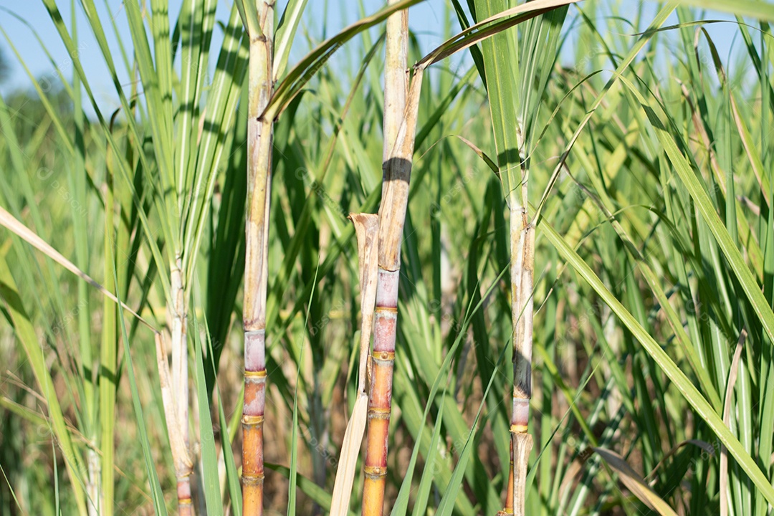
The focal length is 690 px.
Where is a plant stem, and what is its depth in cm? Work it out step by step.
Location: (390, 259)
Endpoints: (370, 514), (405, 16)
Span in pixels = √((405 - 370)² + (514 - 16)²) = 499 px
Actual span ≈ 57.4 cm
Depth = focal length × actual span / span in pixels = 690 × 57.4 / 499 = 79.4 cm
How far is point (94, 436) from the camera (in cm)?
113.0
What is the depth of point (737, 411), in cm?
99.1
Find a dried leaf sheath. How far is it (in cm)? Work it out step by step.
Location: (367, 283)
Endpoints: (364, 393), (367, 213)
Span in pixels = √((367 - 364)² + (393 - 213)²) = 180 px
Actual span ≈ 21.2 cm
Depth = focal length × actual span / span in pixels = 690 × 21.2 / 180 = 81.3 cm
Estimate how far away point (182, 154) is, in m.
0.957
